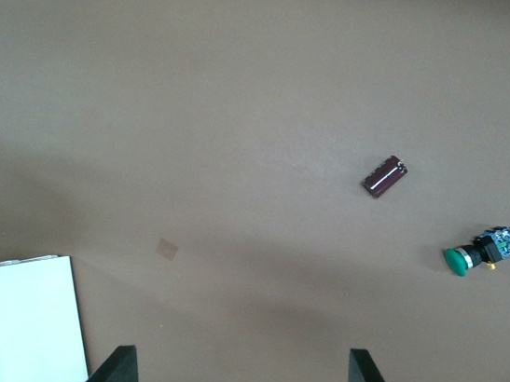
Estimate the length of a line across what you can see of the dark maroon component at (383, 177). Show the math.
Real size: about 5.6 cm
Endpoints: (368, 191), (402, 161)
Size in pixels = sqrt((402 - 368)^2 + (191 - 161)^2) = 45 px
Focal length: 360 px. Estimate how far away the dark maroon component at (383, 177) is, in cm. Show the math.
Depth = focal length * real size / size in pixels = 360 * 5.6 / 45 = 44.8 cm
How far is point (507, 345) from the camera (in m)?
0.467
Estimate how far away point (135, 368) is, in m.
0.155
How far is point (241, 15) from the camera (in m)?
0.493
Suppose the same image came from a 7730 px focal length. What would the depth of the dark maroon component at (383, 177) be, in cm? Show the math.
Depth = focal length * real size / size in pixels = 7730 * 5.6 / 45 = 962.0 cm
